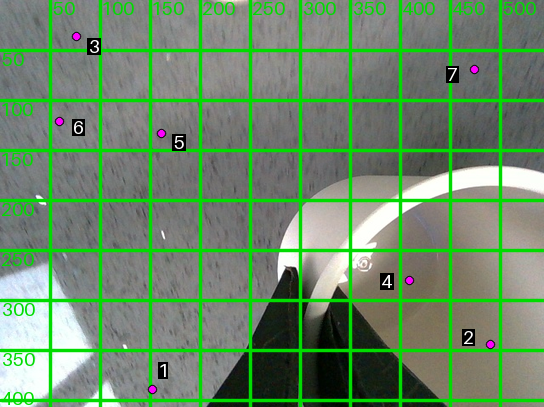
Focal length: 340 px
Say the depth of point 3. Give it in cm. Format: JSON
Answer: {"result_cm": 21.1}
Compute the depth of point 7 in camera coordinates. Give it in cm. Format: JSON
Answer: {"result_cm": 21.7}
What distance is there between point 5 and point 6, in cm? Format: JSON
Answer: {"result_cm": 6.4}
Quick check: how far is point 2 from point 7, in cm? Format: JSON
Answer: {"result_cm": 17.4}
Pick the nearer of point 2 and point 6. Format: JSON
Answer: {"result": "point 2"}
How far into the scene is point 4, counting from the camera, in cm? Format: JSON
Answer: {"result_cm": 16.6}
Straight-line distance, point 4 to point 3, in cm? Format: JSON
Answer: {"result_cm": 24.3}
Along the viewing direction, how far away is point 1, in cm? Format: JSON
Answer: {"result_cm": 20.1}
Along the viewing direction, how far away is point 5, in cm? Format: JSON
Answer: {"result_cm": 20.9}
